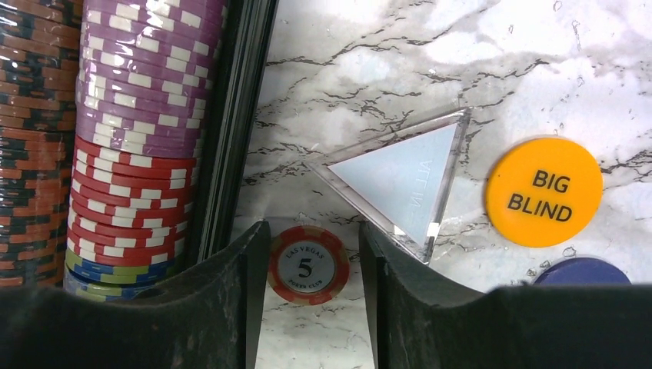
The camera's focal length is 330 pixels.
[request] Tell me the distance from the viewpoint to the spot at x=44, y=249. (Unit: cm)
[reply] Depth: 11.9 cm.
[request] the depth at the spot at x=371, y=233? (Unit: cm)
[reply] 12.5 cm, roughly.
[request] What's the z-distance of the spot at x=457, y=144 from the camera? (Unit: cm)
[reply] Roughly 14.1 cm.
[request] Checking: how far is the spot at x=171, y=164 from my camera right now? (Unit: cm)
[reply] It's about 10.6 cm away.
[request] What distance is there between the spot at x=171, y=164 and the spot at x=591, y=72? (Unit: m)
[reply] About 0.164 m.
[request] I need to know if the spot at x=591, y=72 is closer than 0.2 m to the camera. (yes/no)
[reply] Yes.
